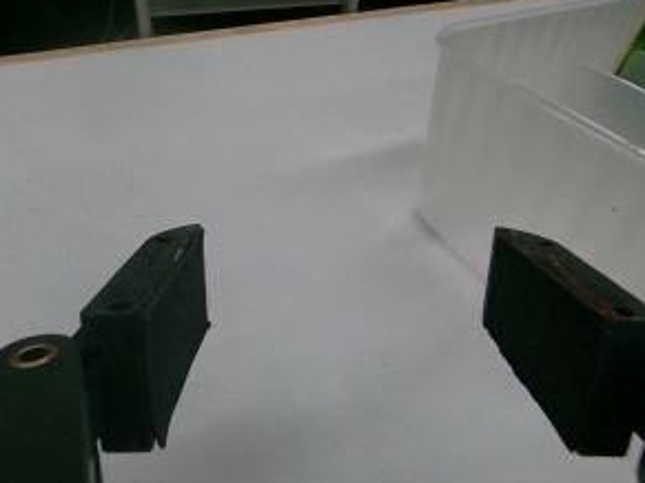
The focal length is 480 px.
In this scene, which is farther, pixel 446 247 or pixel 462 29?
pixel 446 247

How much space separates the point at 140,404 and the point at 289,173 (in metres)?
0.21

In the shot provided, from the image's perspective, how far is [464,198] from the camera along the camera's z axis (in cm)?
21.1

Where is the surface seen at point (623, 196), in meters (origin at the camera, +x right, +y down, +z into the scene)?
(0.091, -0.014, 0.148)

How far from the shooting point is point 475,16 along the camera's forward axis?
49.8 centimetres

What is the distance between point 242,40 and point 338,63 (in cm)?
8.5

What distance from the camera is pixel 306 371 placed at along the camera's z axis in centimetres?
18.4

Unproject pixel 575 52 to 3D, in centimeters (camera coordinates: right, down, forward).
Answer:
(13.4, -10.1, 25.8)

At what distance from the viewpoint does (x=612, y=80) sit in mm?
251

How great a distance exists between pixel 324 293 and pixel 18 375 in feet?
0.51

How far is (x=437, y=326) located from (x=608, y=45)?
0.637ft

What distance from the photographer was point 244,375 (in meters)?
0.18

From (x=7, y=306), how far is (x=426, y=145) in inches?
7.53

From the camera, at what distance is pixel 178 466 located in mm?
154

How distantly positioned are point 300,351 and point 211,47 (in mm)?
289

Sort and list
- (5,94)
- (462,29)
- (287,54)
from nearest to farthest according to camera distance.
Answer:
(462,29), (5,94), (287,54)

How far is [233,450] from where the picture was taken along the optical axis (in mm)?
160

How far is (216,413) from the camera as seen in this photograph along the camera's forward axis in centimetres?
16.8

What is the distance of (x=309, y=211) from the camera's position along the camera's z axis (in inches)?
9.78

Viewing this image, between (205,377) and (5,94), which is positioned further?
(5,94)

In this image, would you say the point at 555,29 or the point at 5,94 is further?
the point at 5,94

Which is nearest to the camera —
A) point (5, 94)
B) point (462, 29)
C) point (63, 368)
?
point (63, 368)

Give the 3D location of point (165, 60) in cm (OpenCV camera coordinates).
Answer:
(-12.0, -13.7, 35.8)
